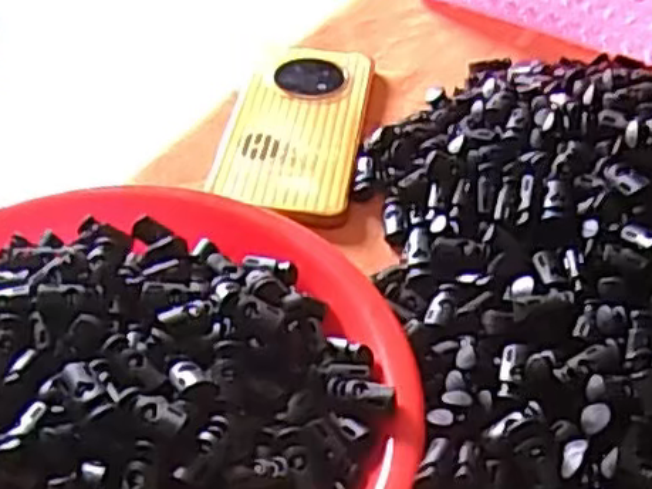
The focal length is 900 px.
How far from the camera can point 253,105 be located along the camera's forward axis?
54.0 cm

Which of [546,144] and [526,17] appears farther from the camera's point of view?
[526,17]

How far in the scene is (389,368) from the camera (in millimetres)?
379

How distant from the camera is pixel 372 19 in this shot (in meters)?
0.641

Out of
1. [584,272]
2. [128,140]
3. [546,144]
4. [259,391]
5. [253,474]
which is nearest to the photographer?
[253,474]

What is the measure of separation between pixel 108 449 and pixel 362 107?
282 millimetres

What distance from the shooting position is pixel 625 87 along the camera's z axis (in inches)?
17.82

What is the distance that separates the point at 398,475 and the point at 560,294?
4.59 inches

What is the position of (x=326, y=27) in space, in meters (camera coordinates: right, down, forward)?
(0.000, -0.152, 0.631)

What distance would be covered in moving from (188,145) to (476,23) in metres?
0.240

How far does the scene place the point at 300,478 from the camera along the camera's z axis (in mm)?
336

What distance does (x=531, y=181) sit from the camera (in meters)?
0.441

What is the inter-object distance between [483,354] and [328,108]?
0.212m

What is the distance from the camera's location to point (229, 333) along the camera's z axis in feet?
1.234

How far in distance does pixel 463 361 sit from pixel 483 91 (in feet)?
0.644

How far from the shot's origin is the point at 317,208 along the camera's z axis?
0.476m

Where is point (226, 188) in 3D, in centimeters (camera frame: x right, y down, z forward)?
(-5.3, -3.0, 48.3)

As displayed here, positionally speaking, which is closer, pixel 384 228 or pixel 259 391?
pixel 259 391

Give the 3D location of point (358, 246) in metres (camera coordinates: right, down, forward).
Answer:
(0.017, 0.001, 0.466)

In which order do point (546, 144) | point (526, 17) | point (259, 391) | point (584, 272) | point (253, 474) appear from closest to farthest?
point (253, 474), point (259, 391), point (584, 272), point (546, 144), point (526, 17)

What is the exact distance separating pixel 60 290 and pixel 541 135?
25.1cm

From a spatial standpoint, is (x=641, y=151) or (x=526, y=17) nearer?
(x=641, y=151)

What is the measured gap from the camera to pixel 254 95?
54.7 cm
